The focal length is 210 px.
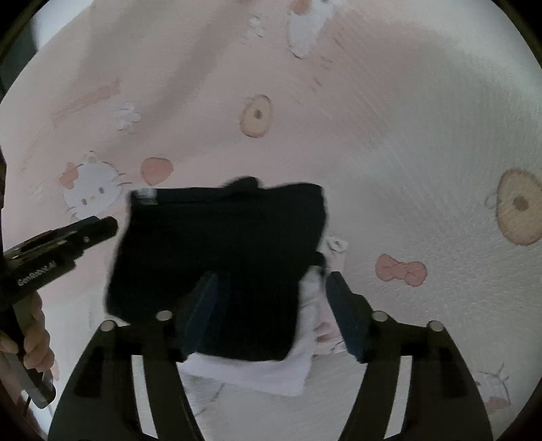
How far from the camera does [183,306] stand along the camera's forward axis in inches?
3.09

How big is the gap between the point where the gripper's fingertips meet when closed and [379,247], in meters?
0.167

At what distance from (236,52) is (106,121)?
272mm

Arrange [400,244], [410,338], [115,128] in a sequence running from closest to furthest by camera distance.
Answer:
[410,338]
[400,244]
[115,128]

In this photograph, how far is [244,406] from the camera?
0.530 ft

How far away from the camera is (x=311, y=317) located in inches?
7.29

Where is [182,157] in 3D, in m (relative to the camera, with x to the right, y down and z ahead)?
(-0.178, -0.139, 0.378)

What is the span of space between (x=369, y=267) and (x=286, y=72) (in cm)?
33.9

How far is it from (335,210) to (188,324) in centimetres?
24.1

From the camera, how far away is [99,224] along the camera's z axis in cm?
12.8

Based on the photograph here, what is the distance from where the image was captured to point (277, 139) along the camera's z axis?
1.151ft

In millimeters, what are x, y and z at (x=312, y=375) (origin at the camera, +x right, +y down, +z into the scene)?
(42, 154, 174)

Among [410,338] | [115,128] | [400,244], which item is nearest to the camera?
[410,338]

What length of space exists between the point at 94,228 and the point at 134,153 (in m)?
0.298

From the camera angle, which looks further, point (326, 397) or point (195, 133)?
point (195, 133)

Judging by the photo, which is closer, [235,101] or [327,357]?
[327,357]

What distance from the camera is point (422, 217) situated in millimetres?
217

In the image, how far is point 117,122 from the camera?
27.9cm

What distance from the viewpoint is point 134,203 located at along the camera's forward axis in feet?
0.597

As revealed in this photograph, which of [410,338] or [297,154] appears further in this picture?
[297,154]

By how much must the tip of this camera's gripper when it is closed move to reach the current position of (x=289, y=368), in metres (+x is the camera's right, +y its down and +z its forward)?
(0.016, 0.101, 0.039)

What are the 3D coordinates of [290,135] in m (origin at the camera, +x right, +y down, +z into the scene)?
(0.033, -0.159, 0.341)

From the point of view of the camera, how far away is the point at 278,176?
12.77 inches

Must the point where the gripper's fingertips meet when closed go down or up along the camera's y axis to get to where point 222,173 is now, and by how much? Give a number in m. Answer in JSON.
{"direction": "up", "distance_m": 0.129}

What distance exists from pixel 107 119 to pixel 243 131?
278 millimetres

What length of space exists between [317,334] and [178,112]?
41.0 cm

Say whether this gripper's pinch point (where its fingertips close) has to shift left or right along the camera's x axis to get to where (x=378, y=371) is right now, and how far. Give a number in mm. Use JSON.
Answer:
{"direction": "right", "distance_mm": 32}
